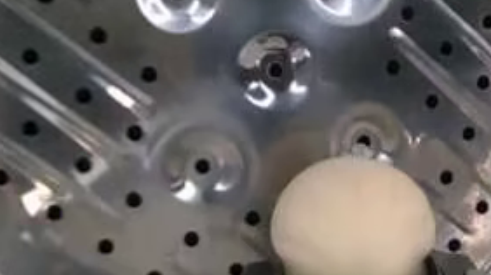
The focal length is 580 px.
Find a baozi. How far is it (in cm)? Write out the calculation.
Position in the image: (350, 230)
Edges: (272, 244), (434, 232)
Apparent size = sqrt((434 - 272)^2 + (244 - 232)^2) = 162 px
True size ≈ 6.6 cm
Distance = focal length * true size / apparent size = 580 * 6.6 / 162 = 23.6 cm
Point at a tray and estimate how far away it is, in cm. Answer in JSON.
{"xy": [117, 119], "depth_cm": 23.1}
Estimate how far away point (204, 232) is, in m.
0.240
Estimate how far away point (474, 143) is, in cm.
26.0
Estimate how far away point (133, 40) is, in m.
0.228
